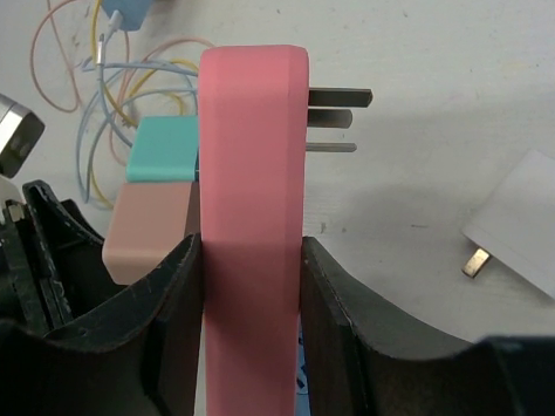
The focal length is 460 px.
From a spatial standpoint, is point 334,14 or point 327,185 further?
point 334,14

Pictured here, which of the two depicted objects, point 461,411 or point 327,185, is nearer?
point 461,411

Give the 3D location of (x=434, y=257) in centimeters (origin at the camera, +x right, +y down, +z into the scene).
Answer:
(9.2, 2.9, 27.5)

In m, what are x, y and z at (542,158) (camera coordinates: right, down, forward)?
(0.131, -0.024, 0.231)

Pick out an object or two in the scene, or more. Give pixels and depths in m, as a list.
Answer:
- pink socket (247,114): 0.122 m
- white charger (541,244): 0.223 m
- plug (162,151): 0.202 m

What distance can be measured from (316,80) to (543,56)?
145mm

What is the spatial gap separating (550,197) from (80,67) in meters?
0.466

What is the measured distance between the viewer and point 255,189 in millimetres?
128

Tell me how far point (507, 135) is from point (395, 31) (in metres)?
0.106

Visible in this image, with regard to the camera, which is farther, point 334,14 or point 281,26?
point 281,26

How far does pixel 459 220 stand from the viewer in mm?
272

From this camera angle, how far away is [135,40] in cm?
45.6

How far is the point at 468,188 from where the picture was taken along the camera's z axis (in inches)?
10.77

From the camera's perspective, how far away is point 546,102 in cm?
26.2

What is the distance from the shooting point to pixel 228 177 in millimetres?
127

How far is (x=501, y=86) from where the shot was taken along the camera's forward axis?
27.5 centimetres

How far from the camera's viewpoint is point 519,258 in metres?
0.226

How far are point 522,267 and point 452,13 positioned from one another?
0.172 meters
